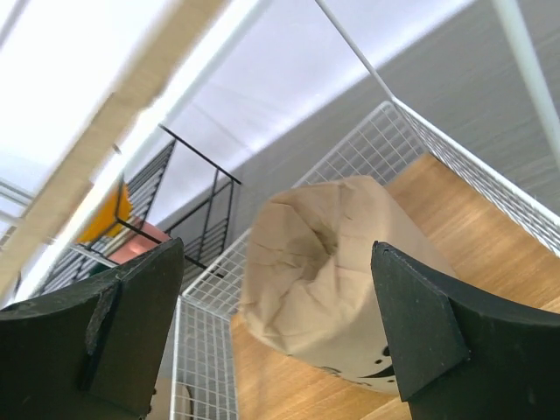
Farther one, pixel (63, 334) or pixel (321, 244)? Answer: pixel (321, 244)
Is pixel (63, 31) in front of pixel (431, 404), as seen from the camera? (yes/no) Answer: no
Judging from the image, how far is pixel (240, 102) from pixel (431, 404), in centimeters? A rough figure will do. Answer: 56 centimeters
